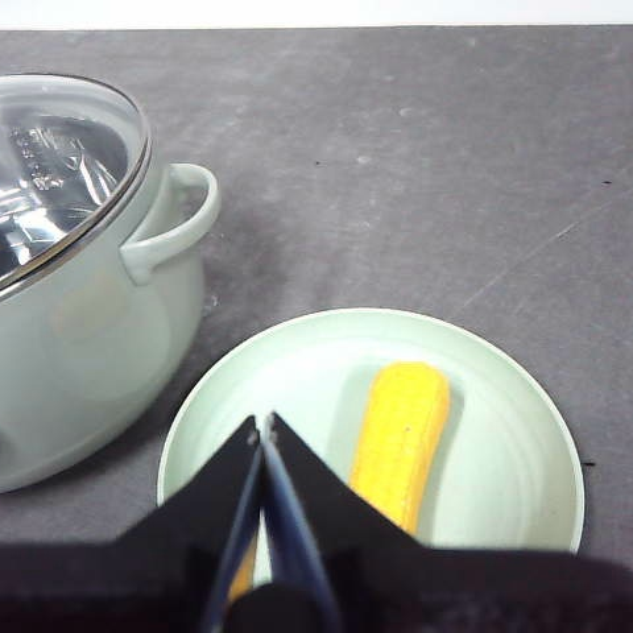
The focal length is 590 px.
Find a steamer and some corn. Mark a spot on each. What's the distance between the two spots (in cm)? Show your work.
Steamer: at (57, 343), depth ≈ 26.3 cm
Corn: at (401, 442), depth ≈ 27.3 cm
Gap in the image plane ≈ 16.1 cm
Depth gap = 27.3 − 26.3 = 1.0 cm
Distance = √(gap in the image plane² + depth gap²) = √(16.1² + 1.0²) = 16.1 cm
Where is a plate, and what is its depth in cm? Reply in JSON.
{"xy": [491, 476], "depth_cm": 29.2}
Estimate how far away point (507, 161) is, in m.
0.470
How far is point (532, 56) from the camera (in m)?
0.581
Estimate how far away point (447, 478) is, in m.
0.295
